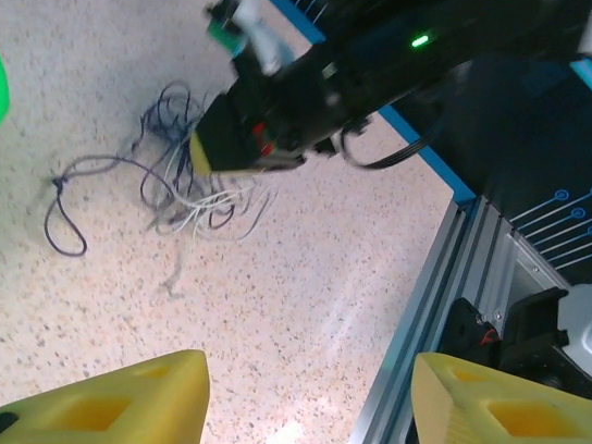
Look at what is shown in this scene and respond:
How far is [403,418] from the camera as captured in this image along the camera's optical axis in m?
0.39

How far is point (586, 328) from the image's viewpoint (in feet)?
1.02

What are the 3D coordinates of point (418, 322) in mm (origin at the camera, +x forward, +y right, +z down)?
(457, 133, 109)

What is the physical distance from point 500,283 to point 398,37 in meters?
0.45

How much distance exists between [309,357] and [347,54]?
0.25 metres

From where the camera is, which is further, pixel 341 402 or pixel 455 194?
pixel 455 194

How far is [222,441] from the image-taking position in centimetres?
30.2

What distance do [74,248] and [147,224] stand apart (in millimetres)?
57

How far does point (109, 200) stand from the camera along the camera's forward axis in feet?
1.10

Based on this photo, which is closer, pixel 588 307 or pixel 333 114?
pixel 333 114

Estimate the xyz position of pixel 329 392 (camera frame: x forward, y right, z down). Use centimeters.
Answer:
(36.3, 2.9, 14.6)

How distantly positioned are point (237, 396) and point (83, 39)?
0.34 meters

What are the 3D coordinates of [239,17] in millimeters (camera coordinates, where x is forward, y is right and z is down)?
(290, -39, -141)

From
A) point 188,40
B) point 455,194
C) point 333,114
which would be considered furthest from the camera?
point 455,194

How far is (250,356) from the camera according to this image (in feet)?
1.12

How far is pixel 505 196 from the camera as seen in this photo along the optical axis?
24.85 inches

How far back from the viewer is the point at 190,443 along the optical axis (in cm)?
8.4

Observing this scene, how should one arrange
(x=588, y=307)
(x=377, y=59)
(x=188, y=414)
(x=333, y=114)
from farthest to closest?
(x=588, y=307) > (x=333, y=114) > (x=377, y=59) > (x=188, y=414)

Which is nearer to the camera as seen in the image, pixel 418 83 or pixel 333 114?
pixel 418 83

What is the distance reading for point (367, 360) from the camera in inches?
15.67

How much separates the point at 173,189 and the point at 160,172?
1.9 cm

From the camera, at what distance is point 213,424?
30.4 cm

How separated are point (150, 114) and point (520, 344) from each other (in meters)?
0.38
